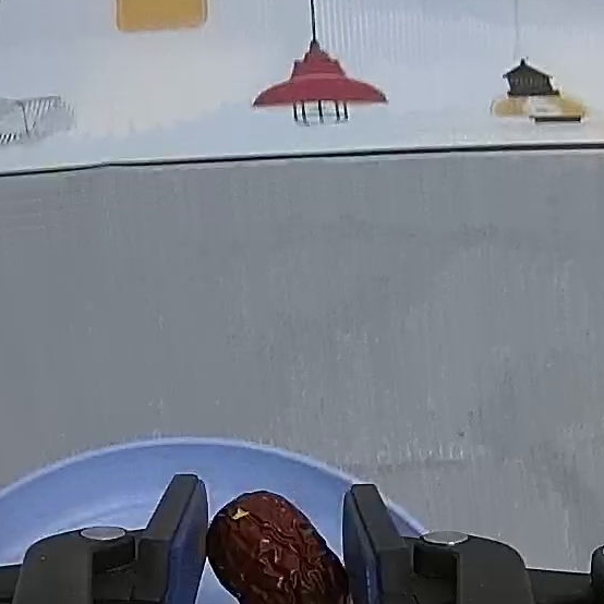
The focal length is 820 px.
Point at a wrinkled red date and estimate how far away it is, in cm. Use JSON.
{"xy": [269, 554], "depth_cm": 12.6}
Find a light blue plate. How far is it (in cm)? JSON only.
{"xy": [118, 484], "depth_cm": 28.5}
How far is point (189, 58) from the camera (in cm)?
51.3
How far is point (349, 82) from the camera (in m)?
0.50
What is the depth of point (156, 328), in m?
0.36
